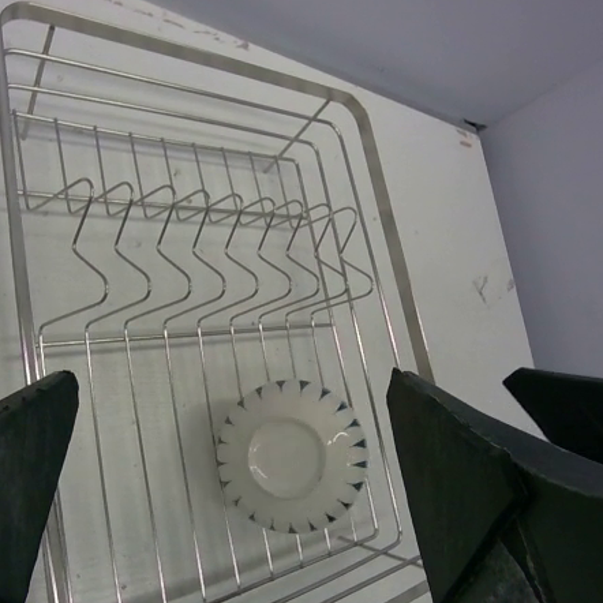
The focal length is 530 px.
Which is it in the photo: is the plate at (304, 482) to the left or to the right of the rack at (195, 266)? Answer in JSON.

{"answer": "right"}

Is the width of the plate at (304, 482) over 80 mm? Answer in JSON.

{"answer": true}

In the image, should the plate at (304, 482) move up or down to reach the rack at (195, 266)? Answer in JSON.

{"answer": "up"}

